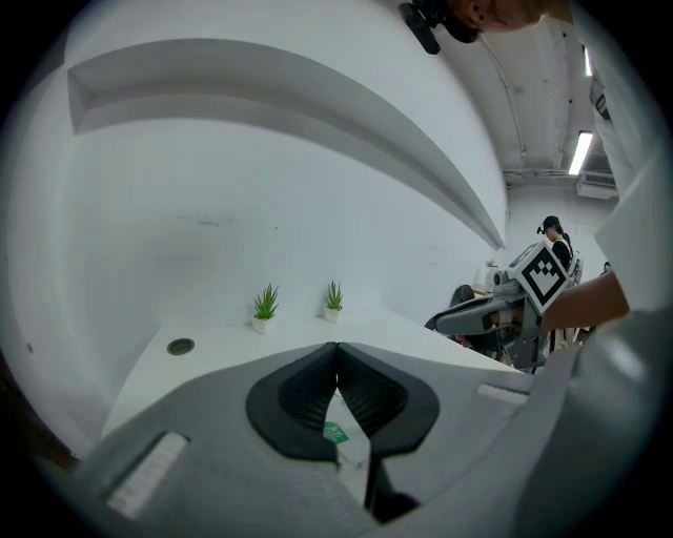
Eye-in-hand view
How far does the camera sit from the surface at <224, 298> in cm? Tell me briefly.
It's roughly 38 cm from the lens.
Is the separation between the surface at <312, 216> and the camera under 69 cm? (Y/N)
Y
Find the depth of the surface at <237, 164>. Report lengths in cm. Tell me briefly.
Estimated at 34 cm.
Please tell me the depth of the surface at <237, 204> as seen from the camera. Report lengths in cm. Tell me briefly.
It's 36 cm away.
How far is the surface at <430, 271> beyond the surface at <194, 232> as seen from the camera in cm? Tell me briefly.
Around 59 cm deeper.
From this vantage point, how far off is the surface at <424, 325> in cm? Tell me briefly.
It's roughly 101 cm from the lens.
